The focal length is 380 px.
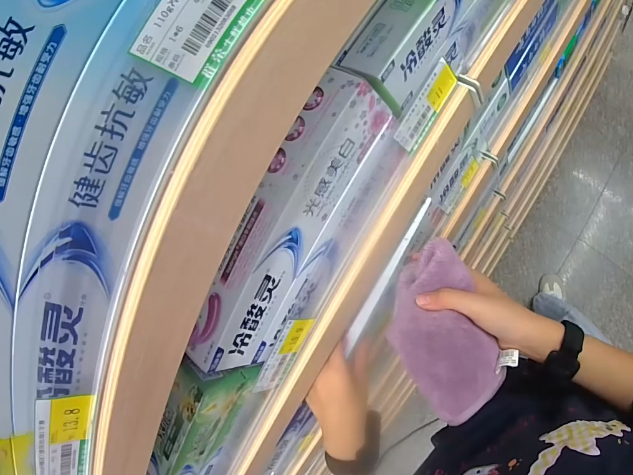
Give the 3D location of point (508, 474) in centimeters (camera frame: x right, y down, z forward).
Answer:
(13.3, 16.8, 20.8)

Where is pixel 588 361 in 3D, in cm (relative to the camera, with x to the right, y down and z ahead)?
(25.3, 11.1, 27.7)

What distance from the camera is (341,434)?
0.376 m

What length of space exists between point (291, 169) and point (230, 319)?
0.353 ft

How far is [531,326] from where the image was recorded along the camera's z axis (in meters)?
0.308

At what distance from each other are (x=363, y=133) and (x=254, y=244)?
0.103 meters

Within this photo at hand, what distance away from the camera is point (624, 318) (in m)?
1.056

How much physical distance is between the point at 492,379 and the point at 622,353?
14.0 centimetres

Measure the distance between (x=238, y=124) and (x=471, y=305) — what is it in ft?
0.879

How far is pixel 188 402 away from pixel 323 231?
168 mm

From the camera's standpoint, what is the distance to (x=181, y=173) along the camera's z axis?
0.145m

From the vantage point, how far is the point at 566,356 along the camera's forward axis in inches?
11.22

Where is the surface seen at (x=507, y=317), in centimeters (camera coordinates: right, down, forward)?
(17.4, 7.2, 31.4)

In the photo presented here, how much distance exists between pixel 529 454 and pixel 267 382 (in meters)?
0.228

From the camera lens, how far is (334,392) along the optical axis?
383 mm

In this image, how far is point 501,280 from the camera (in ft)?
4.305

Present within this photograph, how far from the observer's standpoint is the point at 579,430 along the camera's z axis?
0.667ft

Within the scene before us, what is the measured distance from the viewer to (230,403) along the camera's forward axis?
0.977ft
